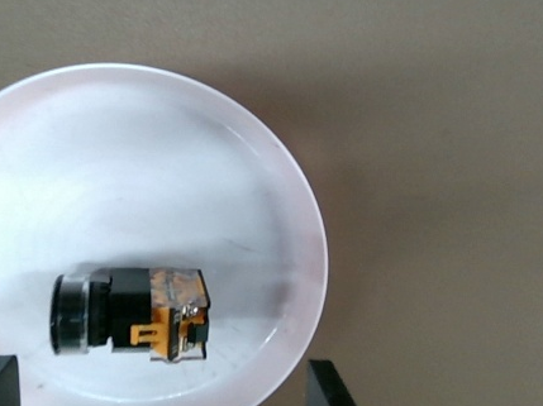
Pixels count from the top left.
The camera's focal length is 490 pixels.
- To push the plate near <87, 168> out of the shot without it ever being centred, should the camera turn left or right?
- Right
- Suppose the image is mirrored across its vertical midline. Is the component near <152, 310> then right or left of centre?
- Right
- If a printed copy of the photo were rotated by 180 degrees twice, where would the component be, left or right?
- Left
